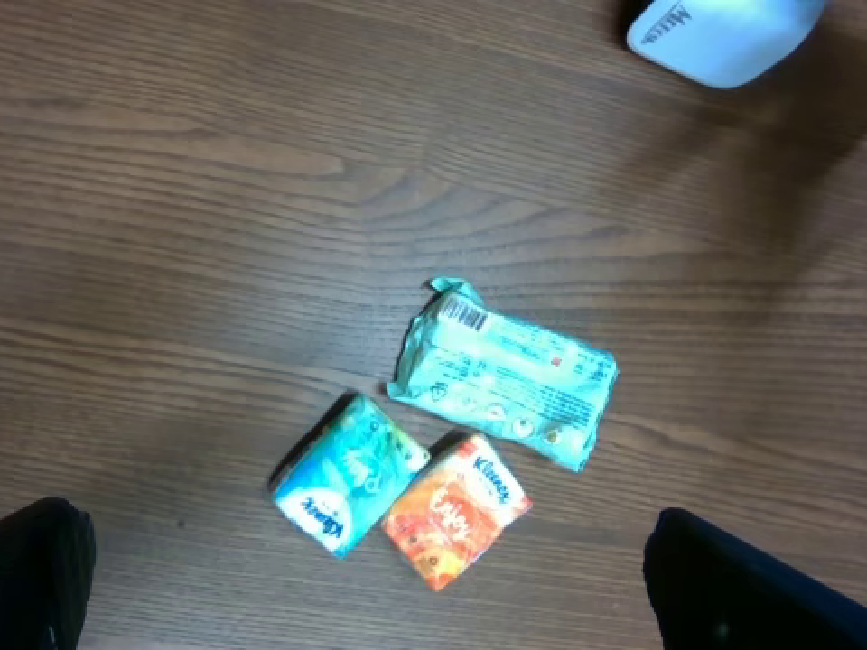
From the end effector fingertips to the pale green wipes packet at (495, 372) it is 0.246 metres.
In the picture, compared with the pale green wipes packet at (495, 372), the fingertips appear lower.
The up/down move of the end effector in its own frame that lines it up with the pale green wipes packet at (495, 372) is 0.096 metres down.
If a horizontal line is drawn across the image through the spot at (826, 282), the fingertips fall below it.
